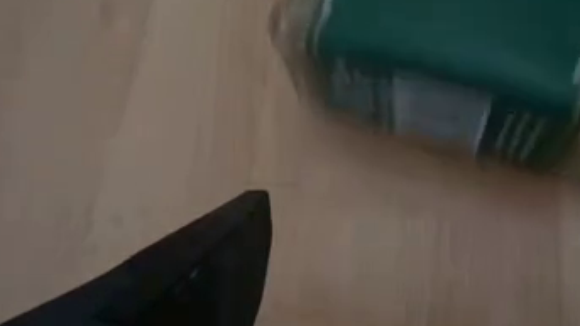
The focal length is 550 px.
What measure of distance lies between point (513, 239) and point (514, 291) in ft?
0.045

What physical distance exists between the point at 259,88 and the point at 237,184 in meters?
0.031

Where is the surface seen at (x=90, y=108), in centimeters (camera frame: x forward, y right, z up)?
(18.3, -6.1, 1.7)

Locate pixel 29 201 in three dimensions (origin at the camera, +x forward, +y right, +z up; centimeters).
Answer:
(17.6, -7.5, -1.1)

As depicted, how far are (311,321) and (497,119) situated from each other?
7.1cm

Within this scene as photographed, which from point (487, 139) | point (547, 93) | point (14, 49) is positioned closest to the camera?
point (547, 93)

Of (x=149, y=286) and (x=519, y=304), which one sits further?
(x=519, y=304)

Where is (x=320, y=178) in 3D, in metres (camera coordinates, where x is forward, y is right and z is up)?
(0.159, 0.009, -0.004)

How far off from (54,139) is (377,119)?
0.332 ft

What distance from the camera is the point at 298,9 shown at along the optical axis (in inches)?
5.21

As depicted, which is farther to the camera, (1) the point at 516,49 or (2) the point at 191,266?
(1) the point at 516,49

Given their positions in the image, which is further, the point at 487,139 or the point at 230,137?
the point at 230,137

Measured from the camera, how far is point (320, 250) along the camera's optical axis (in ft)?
0.499

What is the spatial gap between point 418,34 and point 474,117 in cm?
2.5

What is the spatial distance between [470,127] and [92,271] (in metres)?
0.111

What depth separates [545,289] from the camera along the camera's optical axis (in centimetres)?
13.5

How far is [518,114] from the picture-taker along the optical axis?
0.119m

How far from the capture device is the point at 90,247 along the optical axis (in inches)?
6.59

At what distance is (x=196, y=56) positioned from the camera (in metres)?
0.182

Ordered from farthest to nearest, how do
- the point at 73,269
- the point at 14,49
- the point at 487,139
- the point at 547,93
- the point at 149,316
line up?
the point at 14,49, the point at 73,269, the point at 487,139, the point at 547,93, the point at 149,316

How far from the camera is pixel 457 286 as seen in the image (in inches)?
5.55

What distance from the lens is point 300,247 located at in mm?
154

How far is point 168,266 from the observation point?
79 mm
